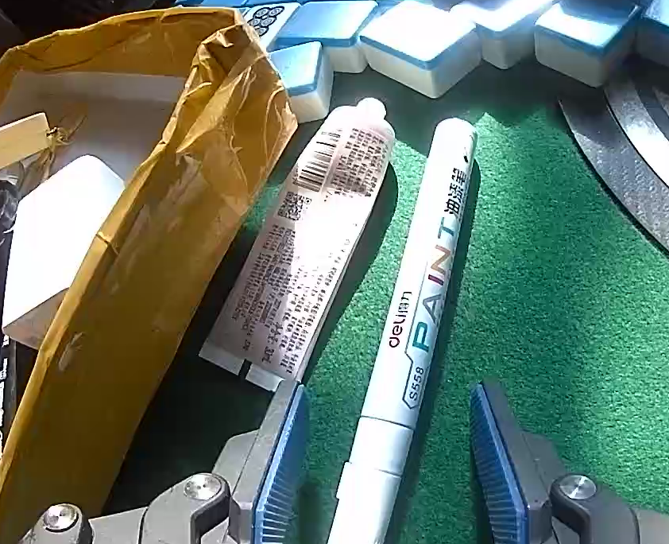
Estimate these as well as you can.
camera-to-point at (x=399, y=453) distance (centimeters): 11.6
distance from the point at (x=399, y=453) to the point at (x=573, y=190) (centimeters): 10.0
the point at (x=490, y=172) camera depth (centimeters): 15.9
the point at (x=7, y=522) distance from lens (centimeters): 9.3
the point at (x=573, y=190) camera range (centimeters): 14.5
